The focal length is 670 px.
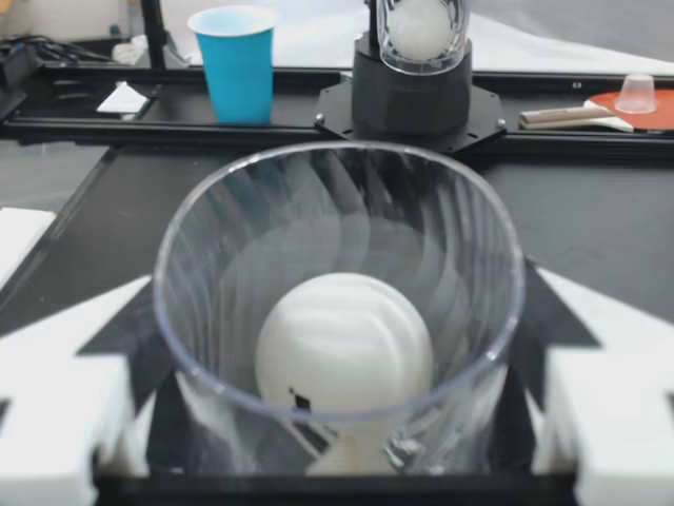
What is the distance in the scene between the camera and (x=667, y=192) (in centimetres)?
64.2

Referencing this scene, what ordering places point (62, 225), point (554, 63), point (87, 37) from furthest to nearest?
1. point (87, 37)
2. point (554, 63)
3. point (62, 225)

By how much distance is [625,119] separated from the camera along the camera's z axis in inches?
29.40

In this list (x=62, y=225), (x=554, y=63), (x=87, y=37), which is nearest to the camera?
(x=62, y=225)

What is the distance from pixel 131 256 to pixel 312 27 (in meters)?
0.63

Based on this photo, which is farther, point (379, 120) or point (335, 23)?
point (335, 23)

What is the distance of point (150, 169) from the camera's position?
681mm

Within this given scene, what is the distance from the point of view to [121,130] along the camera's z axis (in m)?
0.73

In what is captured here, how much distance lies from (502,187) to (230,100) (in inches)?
11.99

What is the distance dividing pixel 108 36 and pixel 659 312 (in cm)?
227.5

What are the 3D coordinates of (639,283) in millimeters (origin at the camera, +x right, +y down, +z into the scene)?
(239, 16, 523)

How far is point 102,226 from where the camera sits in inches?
23.30

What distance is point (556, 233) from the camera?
582 millimetres

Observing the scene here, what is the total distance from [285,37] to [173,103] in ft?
0.93

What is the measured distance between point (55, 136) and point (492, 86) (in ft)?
1.72

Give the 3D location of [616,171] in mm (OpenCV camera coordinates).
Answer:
(285, -92, 676)

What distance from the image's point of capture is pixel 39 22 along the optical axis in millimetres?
2460

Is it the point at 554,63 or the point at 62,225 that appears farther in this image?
the point at 554,63

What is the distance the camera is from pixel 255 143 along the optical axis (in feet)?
2.35

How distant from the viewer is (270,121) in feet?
2.53

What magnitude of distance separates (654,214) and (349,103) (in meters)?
0.34

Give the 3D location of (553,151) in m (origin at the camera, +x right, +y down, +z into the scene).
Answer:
(0.230, -0.117, 0.703)

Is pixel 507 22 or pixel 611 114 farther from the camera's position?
pixel 507 22
